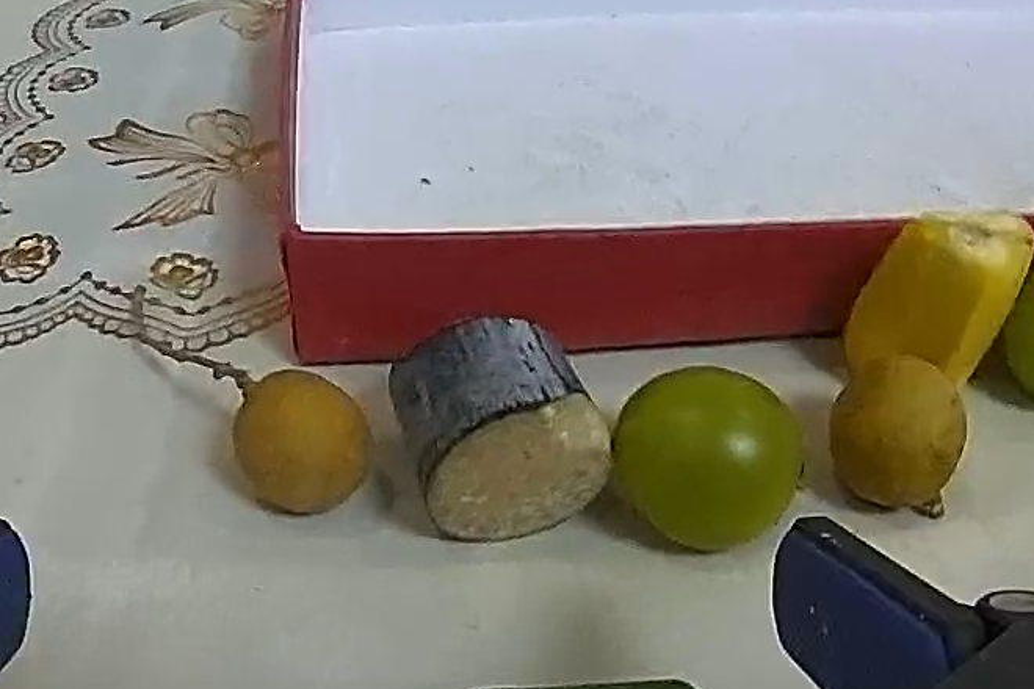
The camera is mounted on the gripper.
If you're looking at the green round fruit at [705, 440] in the image and want to look at the small lemon-like fruit at [296, 434] next, which way do you shift your gaze, left or right? left
If x increases rightward in the image, is the image x of the green round fruit at [705, 440] minus the image x of the small lemon-like fruit at [296, 434] positive or negative? positive
